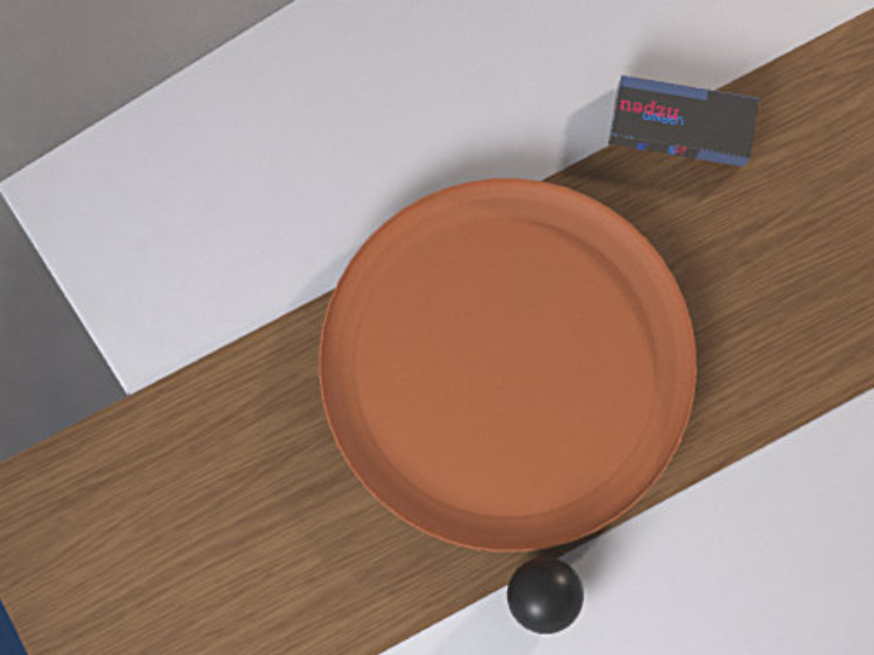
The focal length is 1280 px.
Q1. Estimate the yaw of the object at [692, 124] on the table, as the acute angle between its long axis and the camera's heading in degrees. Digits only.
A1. 80

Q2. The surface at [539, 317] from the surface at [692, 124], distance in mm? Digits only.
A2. 143

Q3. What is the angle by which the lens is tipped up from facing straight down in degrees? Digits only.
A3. 10

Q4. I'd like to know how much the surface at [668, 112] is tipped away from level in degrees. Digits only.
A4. 0

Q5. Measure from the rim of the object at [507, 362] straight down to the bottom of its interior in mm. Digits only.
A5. 13

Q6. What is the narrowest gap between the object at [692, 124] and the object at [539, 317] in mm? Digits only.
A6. 39

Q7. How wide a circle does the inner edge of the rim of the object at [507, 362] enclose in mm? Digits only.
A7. 214

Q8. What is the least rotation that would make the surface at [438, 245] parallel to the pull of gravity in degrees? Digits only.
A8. 90

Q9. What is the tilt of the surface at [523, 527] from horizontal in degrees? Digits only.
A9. 20

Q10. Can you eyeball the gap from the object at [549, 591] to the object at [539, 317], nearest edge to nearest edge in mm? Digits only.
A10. 4

